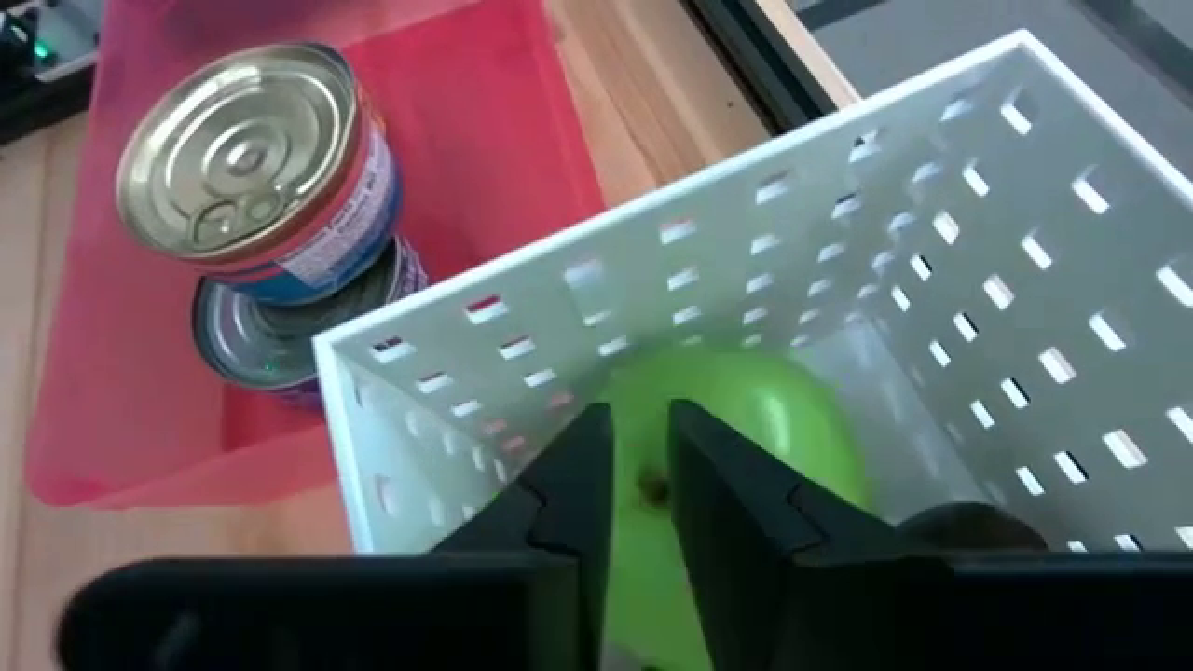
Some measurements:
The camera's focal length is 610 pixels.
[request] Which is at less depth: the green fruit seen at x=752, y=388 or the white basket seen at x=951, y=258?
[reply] the green fruit
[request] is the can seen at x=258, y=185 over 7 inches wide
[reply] no
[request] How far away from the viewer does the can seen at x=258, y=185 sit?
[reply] 19.0 centimeters
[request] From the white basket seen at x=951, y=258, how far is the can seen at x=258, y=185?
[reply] 20.1 centimeters
